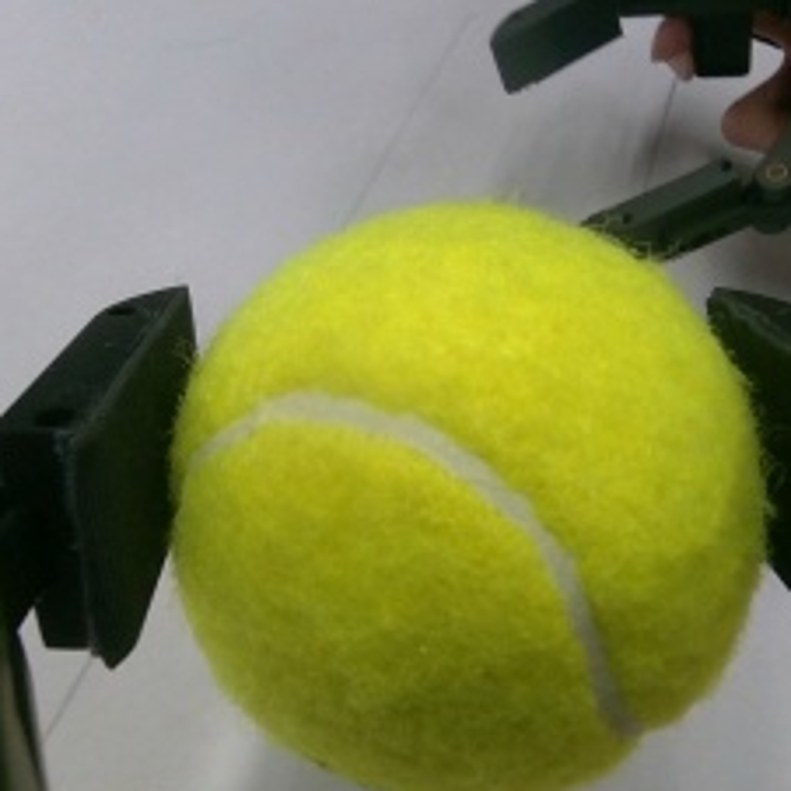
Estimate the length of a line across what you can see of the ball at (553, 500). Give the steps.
True span ≈ 6.5 cm
Edges: (175, 514), (762, 493)
Apparent span = √((762 − 175)² + (514 − 493)²) = 587 px
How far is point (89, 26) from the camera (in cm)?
28.1
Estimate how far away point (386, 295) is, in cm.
7.6
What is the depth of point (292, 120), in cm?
27.5
